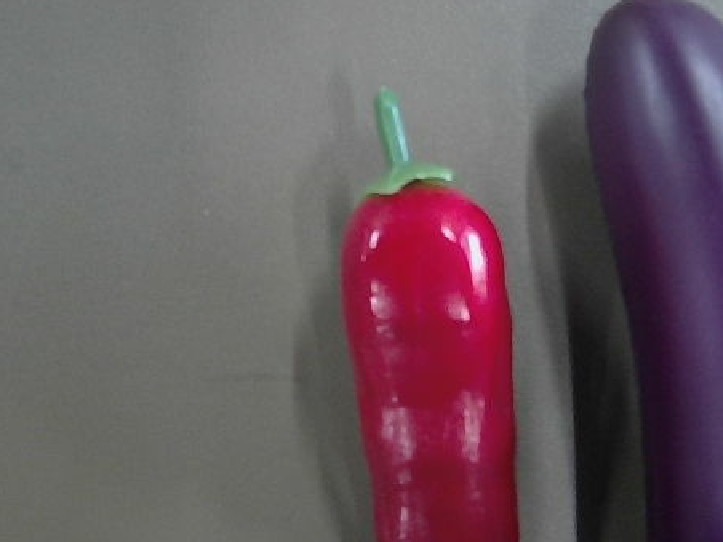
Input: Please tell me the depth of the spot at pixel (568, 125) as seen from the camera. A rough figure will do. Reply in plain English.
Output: Around 0.17 meters.
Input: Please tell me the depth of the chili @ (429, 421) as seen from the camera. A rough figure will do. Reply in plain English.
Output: Around 0.14 meters.
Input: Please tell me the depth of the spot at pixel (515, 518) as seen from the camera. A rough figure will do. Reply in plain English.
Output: Around 0.15 meters.
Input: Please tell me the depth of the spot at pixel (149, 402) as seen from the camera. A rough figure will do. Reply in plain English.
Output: Around 0.17 meters.
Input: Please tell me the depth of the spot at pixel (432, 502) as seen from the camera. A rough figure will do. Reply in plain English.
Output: Around 0.14 meters.
